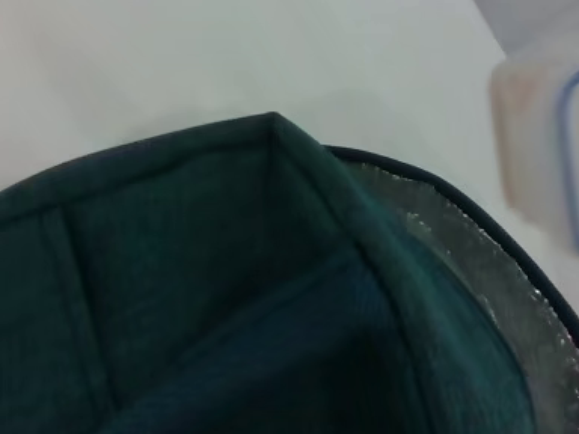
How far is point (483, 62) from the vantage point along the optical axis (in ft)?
2.800

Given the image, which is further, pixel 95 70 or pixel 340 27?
pixel 340 27

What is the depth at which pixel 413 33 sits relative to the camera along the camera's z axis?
2.544 feet

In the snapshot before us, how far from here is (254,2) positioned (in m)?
0.617

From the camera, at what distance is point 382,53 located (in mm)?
720

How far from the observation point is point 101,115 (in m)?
0.465

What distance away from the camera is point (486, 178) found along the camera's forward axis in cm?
74.7

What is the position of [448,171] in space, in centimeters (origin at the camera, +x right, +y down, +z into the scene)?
(12.1, -3.5, 71.0)

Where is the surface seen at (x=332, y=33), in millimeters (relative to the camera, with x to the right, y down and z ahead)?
(32, -136, 676)

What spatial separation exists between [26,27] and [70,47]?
0.083 feet

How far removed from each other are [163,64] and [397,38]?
28.4 centimetres

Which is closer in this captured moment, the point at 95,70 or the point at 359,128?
the point at 95,70

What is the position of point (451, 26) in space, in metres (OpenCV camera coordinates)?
(0.147, -0.174, 0.837)

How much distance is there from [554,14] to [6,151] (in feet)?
3.335

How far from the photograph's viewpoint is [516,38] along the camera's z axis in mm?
1301

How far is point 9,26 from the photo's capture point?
1.461 feet

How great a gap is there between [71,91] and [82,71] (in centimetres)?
1.7

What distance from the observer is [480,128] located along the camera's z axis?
2.569 ft

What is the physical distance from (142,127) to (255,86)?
11.4cm

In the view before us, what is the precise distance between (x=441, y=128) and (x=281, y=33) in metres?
0.174
